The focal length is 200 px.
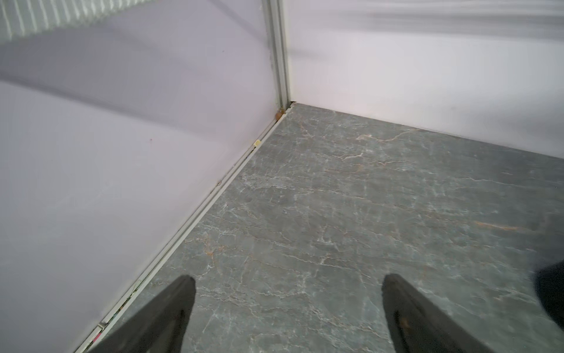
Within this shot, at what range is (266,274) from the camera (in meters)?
0.28

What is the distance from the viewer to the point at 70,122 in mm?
215

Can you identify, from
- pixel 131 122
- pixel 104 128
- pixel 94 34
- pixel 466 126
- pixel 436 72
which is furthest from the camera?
pixel 466 126

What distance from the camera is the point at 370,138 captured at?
0.43m

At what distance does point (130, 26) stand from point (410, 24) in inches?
17.34

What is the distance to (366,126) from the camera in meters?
0.46

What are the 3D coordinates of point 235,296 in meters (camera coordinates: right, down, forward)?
(-0.067, 0.156, 0.270)

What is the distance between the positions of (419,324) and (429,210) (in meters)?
0.31

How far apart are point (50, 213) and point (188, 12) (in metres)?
0.30

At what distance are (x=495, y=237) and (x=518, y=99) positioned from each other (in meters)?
0.25

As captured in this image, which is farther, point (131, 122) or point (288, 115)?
point (288, 115)

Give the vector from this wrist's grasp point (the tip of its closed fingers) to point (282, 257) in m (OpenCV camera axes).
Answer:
(-0.003, 0.066, 0.200)

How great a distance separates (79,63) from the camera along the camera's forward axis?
209 mm

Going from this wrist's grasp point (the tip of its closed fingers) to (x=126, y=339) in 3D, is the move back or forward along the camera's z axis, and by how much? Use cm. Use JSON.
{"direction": "back", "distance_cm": 3.5}

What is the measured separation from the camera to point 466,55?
1.143 ft

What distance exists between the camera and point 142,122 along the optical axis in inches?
10.95

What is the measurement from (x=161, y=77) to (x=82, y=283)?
0.28 metres

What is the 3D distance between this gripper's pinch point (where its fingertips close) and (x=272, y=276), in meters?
0.20

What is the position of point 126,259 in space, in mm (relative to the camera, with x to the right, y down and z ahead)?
(-249, 127, 311)

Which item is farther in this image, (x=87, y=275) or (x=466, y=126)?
(x=466, y=126)

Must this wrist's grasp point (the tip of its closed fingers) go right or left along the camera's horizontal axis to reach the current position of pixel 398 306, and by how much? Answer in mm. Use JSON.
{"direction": "right", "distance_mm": 47}

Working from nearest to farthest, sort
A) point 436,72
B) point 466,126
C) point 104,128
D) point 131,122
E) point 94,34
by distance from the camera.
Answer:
point 94,34, point 104,128, point 131,122, point 436,72, point 466,126

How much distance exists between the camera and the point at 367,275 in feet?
0.88

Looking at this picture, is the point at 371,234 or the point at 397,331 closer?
the point at 397,331

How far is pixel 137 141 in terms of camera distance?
280 mm

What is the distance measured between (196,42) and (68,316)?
0.40 meters

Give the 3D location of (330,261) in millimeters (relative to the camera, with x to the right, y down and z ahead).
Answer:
(65, 117, 284)
